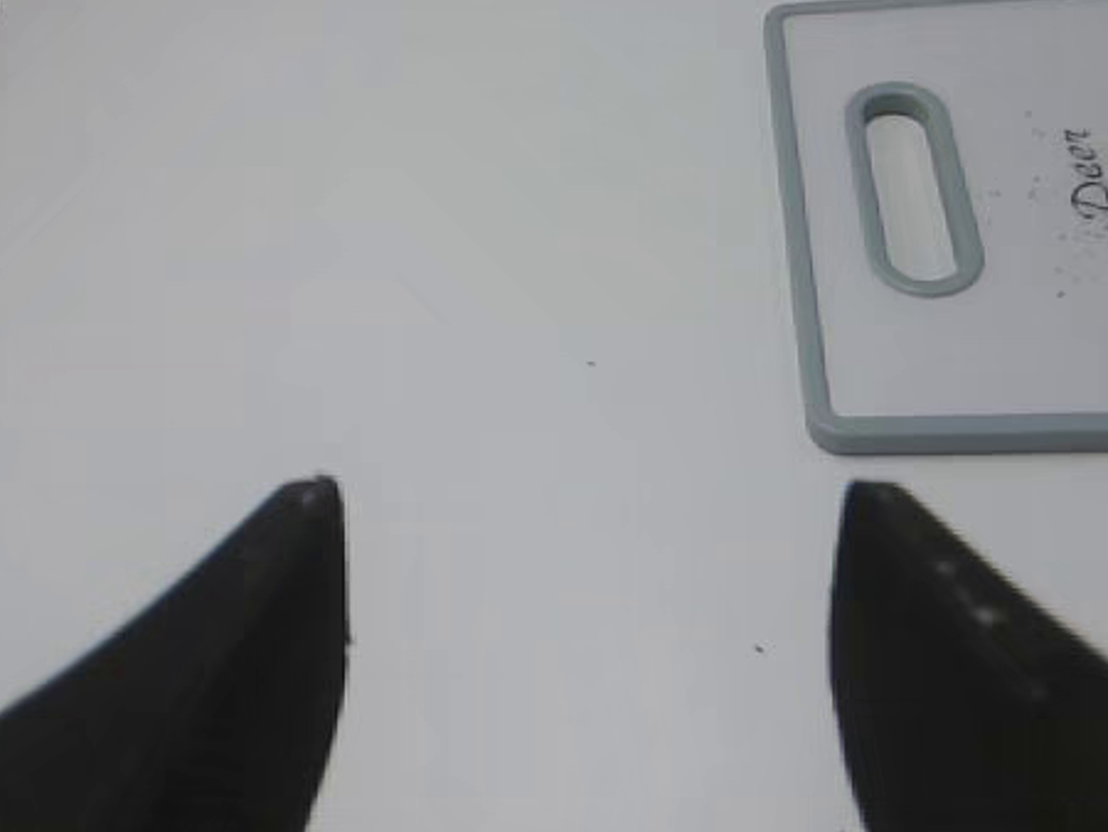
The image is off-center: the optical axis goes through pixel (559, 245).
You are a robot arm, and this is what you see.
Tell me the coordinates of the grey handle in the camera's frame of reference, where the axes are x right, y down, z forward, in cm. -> (13.7, -5.9, 49.4)
